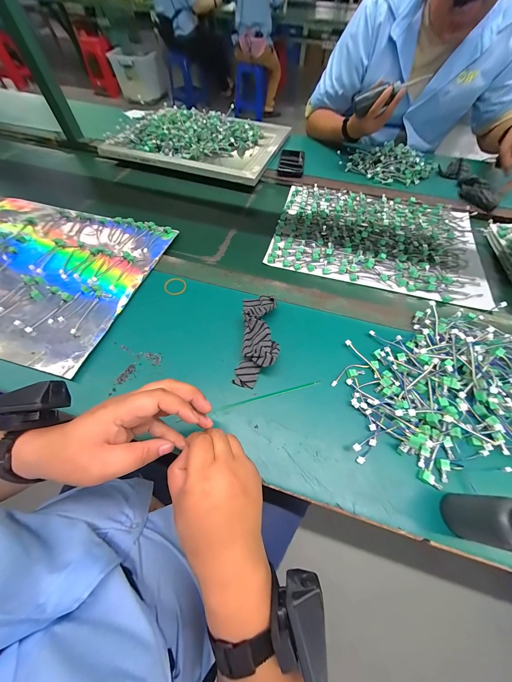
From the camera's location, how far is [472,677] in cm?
69.0

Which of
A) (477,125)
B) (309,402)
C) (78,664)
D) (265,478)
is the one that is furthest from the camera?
(477,125)

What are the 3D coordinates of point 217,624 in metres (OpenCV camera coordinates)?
(-0.030, 0.222, 0.184)

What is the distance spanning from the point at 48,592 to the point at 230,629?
0.152m

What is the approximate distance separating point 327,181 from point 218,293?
20.76 inches

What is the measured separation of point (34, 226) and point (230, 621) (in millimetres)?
814

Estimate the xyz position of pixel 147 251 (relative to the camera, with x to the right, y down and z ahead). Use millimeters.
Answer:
(-237, -194, 512)

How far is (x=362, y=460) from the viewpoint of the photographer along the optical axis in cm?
31.4

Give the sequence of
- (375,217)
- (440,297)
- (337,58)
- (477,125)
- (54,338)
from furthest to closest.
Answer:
1. (477,125)
2. (337,58)
3. (375,217)
4. (440,297)
5. (54,338)

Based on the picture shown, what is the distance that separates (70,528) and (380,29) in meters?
1.205

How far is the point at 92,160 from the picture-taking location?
818mm

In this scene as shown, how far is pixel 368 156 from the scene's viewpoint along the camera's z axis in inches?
28.13

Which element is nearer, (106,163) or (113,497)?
(113,497)

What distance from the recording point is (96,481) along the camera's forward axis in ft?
0.636

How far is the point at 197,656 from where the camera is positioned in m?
0.273

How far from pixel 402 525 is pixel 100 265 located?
0.664 metres

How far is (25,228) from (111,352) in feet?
1.429

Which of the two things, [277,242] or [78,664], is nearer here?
[78,664]

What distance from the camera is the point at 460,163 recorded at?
69.9 cm

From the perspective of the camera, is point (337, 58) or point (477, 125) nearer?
point (337, 58)

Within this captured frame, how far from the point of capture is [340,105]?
0.772m

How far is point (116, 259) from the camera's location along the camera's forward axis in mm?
498

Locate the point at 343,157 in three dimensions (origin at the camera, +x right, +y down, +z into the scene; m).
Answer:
(0.282, -0.593, 0.757)
